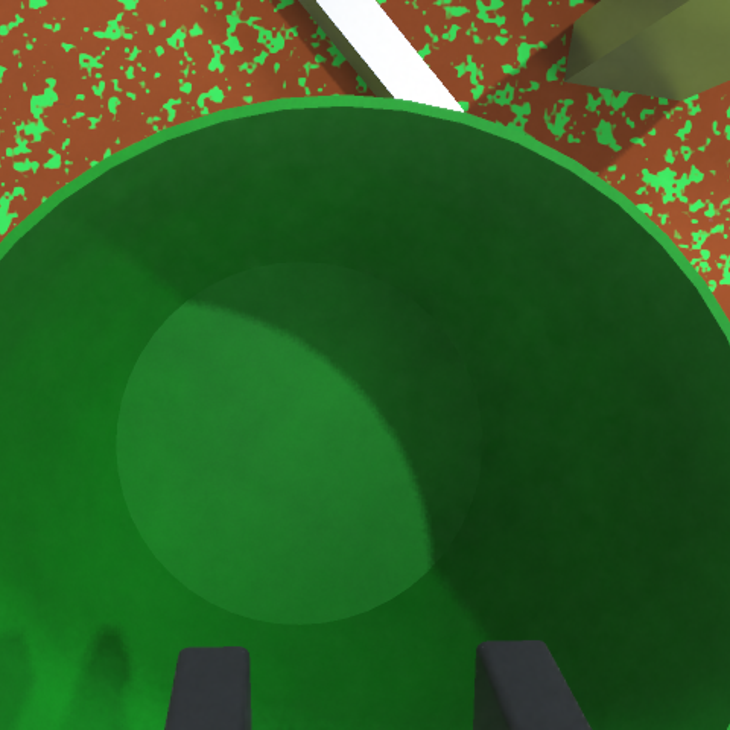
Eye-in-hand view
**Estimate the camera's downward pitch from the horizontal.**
81 deg.

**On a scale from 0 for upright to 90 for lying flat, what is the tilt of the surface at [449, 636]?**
19 deg.

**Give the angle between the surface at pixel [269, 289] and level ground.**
0 deg.

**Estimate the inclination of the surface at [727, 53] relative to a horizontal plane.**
90 deg.

